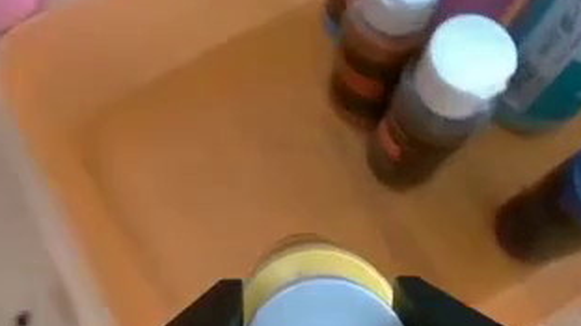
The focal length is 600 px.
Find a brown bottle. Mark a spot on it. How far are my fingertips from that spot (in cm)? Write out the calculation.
Where the fingertips would meet: at (327, 298), depth ~ 10.9 cm
Brown bottle: at (453, 82), depth ~ 18.0 cm
Forward = object depth - fingertip depth = 18.0 - 10.9 = 7.1 cm
Right of the fingertips ~ 4.5 cm
Down from the fingertips ~ -5.2 cm
Total distance = sqrt(forward**2 + right**2 + down**2) = sqrt(7.1**2 + 4.5**2 + (-5.2)**2) = 9.9 cm
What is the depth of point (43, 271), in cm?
26.5
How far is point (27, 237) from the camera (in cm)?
26.9
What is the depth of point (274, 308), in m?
0.091
